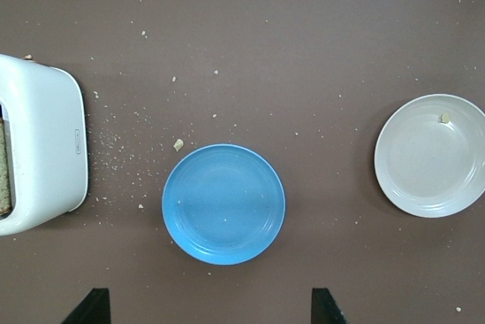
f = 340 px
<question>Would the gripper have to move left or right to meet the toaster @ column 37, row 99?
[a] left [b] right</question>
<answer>a</answer>
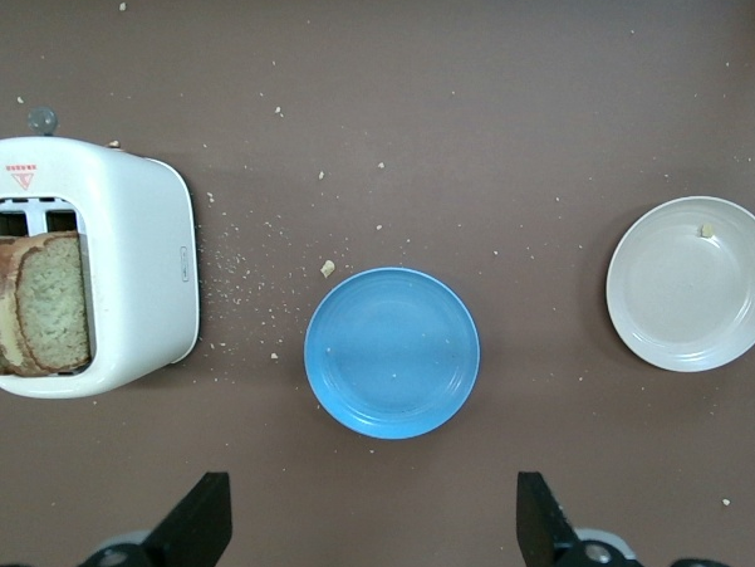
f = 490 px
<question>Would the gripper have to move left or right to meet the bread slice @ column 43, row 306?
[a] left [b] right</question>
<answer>a</answer>
